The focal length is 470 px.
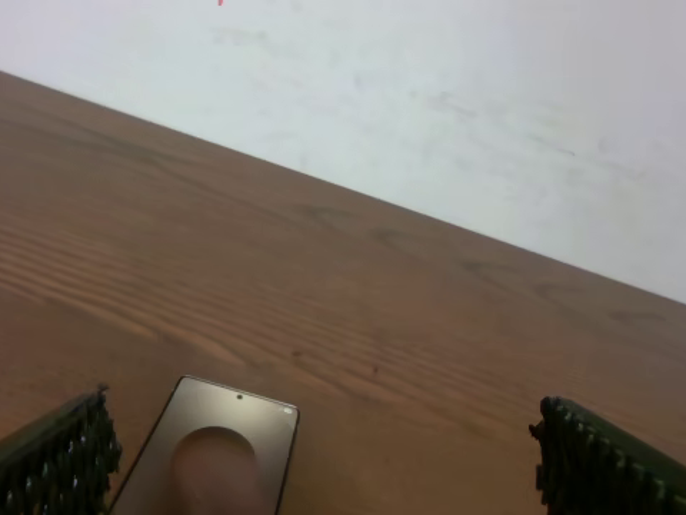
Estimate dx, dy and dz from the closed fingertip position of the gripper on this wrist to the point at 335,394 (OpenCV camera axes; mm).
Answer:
(-4, 60, 225)

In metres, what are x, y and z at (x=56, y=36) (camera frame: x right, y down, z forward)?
(-0.351, -0.270, 0.559)

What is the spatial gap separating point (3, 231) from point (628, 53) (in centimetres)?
63.6

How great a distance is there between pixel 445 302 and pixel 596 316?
0.701 ft

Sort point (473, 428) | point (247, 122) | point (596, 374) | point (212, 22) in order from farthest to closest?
point (247, 122)
point (212, 22)
point (596, 374)
point (473, 428)

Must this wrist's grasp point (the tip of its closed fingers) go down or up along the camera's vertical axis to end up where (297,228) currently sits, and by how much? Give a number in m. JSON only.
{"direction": "up", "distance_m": 0.065}

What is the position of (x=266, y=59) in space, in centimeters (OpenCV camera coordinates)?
(-9.2, -23.7, 55.2)

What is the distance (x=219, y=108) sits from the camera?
585mm

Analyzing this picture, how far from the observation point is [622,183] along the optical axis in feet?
1.937

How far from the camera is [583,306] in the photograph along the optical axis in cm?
55.5

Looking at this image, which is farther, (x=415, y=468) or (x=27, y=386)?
(x=415, y=468)

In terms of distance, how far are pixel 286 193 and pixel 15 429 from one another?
1.217 feet

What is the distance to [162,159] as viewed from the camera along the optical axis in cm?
52.2

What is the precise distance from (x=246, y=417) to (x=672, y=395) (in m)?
0.426

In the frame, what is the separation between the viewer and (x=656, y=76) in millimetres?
527

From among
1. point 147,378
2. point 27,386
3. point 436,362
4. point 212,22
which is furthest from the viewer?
point 212,22

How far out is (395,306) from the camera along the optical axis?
42.9cm

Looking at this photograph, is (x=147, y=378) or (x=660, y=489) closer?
(x=660, y=489)

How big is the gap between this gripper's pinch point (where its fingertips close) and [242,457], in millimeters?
182

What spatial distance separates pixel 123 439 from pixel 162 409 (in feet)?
0.086

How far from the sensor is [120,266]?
355 millimetres

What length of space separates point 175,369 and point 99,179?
24.9cm

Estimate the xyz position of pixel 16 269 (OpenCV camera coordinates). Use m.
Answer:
(-0.228, 0.008, 0.319)

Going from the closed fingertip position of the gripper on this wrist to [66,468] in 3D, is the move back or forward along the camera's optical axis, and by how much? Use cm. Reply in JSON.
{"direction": "back", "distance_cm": 1.7}

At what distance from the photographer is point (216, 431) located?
0.257 meters

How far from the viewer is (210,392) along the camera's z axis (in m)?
0.276

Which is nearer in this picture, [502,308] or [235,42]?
[502,308]
